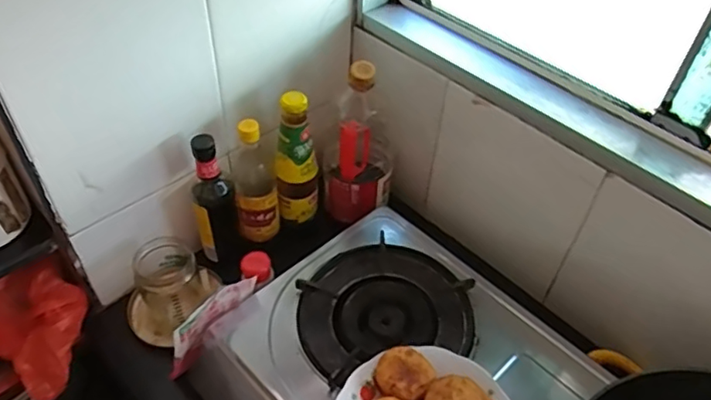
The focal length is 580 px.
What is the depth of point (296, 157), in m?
0.824
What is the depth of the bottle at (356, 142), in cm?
85.8
